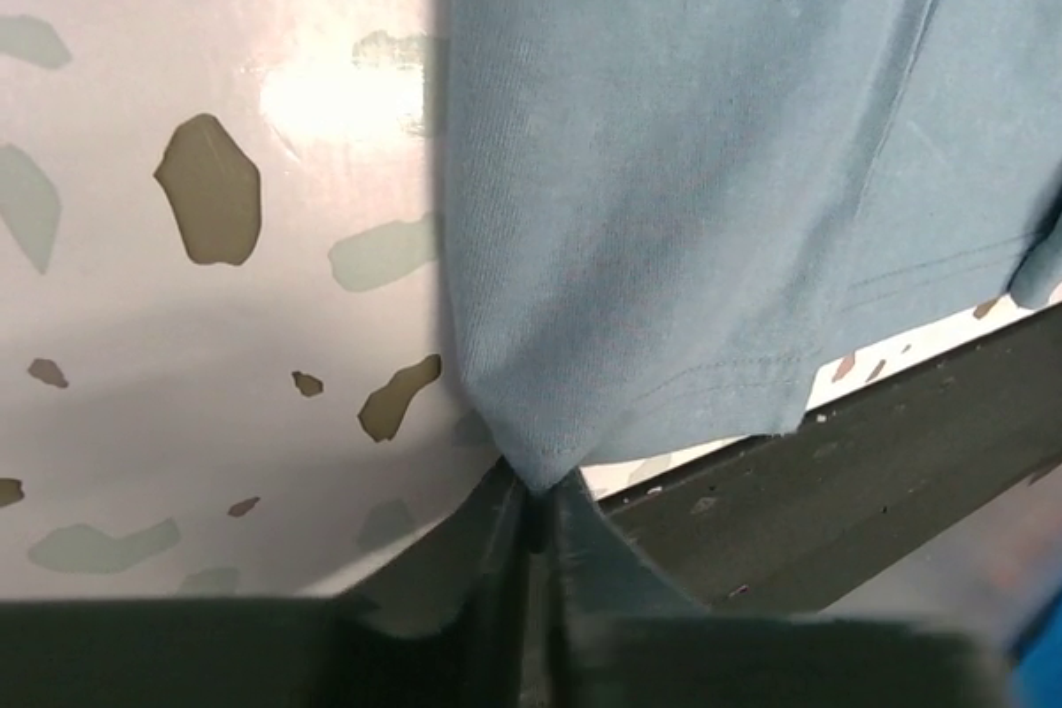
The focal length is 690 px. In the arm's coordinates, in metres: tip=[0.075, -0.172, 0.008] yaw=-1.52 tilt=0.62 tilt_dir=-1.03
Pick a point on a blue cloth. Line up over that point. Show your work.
Blue cloth: at (749, 151)
Going straight down, the gripper lands at: (532, 458)
Gap right in the picture ≈ 0.045 m
Gap up in the picture ≈ 0.062 m
Picture right, in the arm's axes = (cos(yaw), sin(yaw)) = (cos(-1.52), sin(-1.52)) = (0.051, -0.999)
Picture up, in the arm's axes = (-sin(yaw), cos(yaw)) = (0.999, 0.051)
Move = gap right * picture right + gap up * picture up = 0.045 * (0.051, -0.999) + 0.062 * (0.999, 0.051) = (0.064, -0.042) m
Target = tip + move = (0.075, -0.172) + (0.064, -0.042) = (0.139, -0.214) m
Length of the move = sqrt(0.064^2 + (-0.042)^2) = 0.077 m
Lined up before moving (within 0.02 m)? 0.077 >= 0.02, so no
